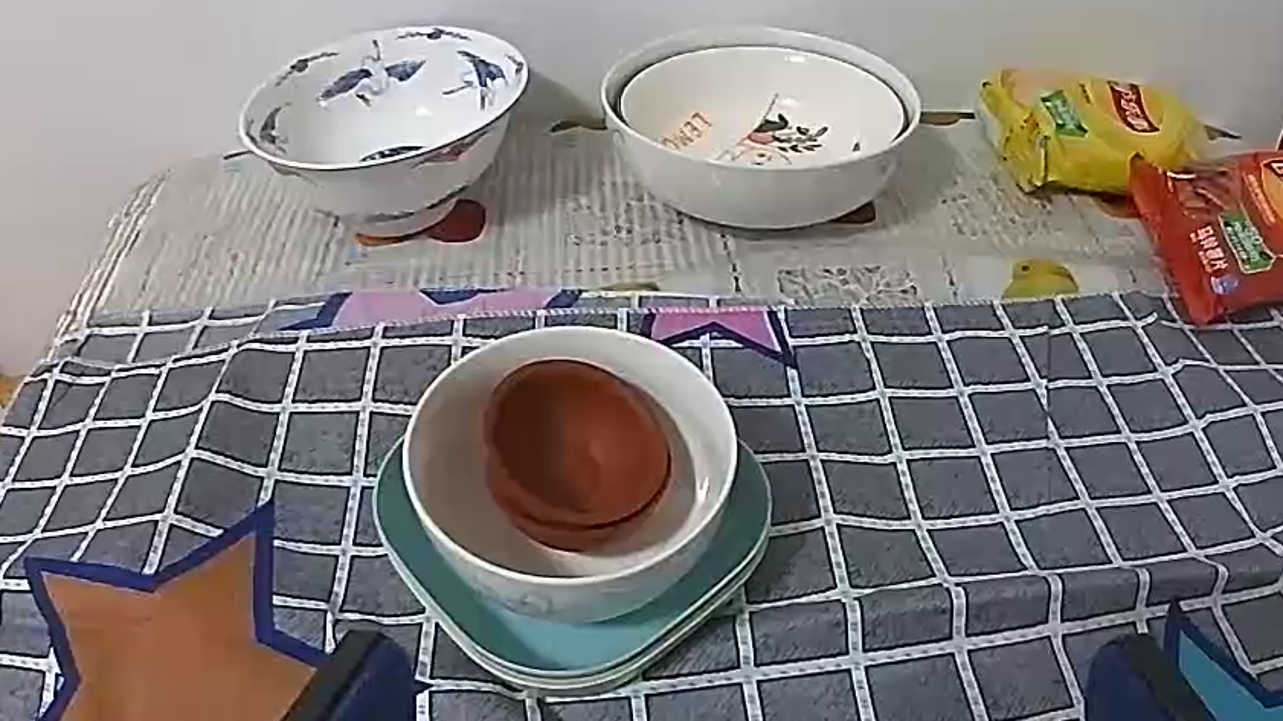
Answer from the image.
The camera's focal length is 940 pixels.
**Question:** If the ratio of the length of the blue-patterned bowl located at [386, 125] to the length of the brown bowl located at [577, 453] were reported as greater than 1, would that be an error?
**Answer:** no

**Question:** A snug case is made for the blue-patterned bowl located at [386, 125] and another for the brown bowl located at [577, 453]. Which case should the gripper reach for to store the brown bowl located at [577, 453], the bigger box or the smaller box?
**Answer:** the smaller box

